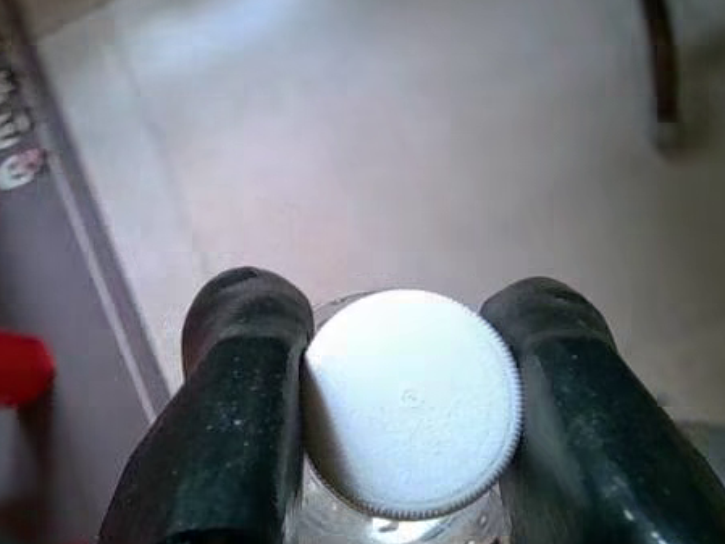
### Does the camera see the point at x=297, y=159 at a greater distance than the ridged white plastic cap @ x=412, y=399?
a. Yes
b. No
a

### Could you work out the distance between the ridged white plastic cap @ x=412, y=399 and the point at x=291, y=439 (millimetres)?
18 mm

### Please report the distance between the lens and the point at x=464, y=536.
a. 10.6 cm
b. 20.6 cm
a

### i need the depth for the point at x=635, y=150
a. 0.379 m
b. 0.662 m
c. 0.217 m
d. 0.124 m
b

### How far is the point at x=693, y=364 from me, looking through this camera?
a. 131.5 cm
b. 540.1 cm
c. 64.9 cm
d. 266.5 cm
c

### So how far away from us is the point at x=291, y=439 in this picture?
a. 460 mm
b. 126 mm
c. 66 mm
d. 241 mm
c

